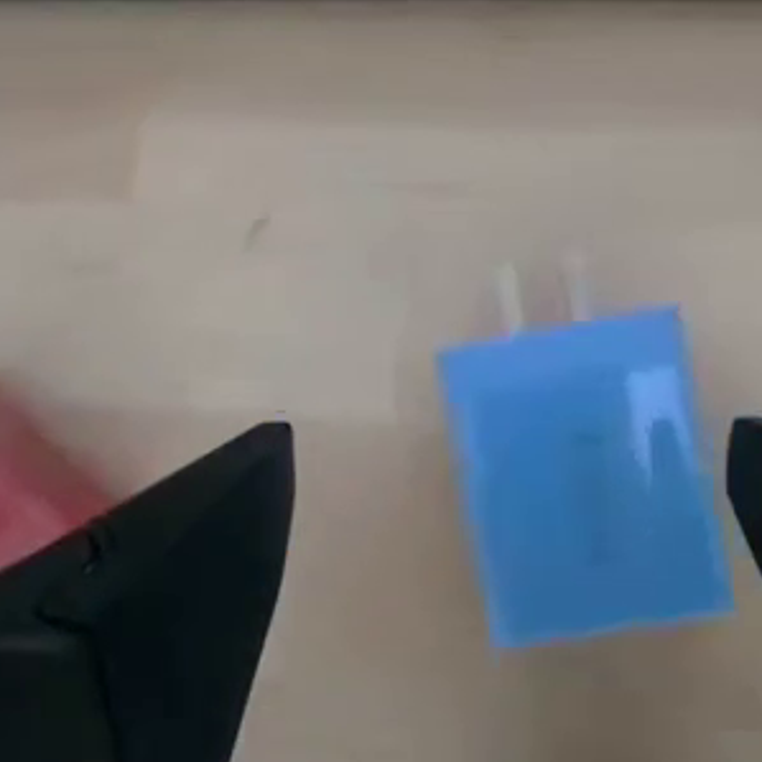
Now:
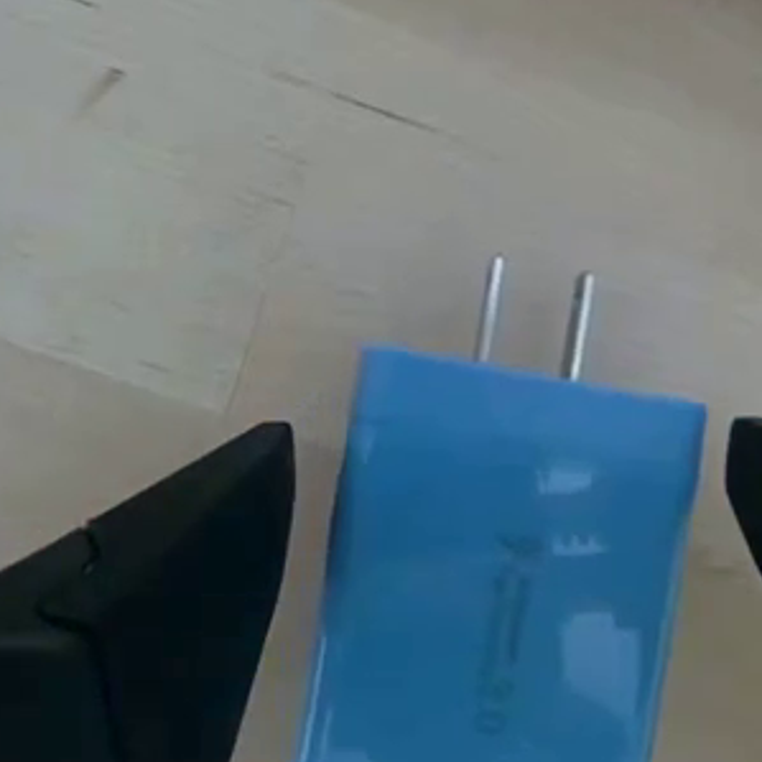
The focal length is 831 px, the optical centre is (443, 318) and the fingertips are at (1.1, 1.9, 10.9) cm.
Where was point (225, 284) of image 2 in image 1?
[367, 334]
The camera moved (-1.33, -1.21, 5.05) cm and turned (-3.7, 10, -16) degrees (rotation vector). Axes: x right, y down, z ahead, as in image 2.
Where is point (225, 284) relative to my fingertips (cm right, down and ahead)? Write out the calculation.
Same point in image 1: (367, 334)
Lens distortion: small
With the camera's turn undone = (367, 334) rotated by (3.7, -10, 16) degrees = (225, 238)
Disparity in y = 238 - 284 = -46 px
Pixels from centre = 238 - 318 = -80 px
Depth = (focal length · move down - pixels from centre · move ahead) / disparity = (831 · (-1.21) - (-80) · 5.05) / (-46) = (-1005.51 - (-404)) / (-46) = -601.51 / (-46) = 13.1 cm
Right of the camera = (x - centre x) · depth / focal length = (225 - 443) · 13.1 / 831 = -3.4 cm
Down from the camera = (y - centre y) · depth / focal length = (284 - 318) · 13.1 / 831 = -0.5 cm
Offset = (right, down, depth) - fingertips = (-3.4, -0.5, 13.1) - (1.1, 1.9, 10.9) = (-4.5, -2.4, 2.2) cm
Between the fingers? no
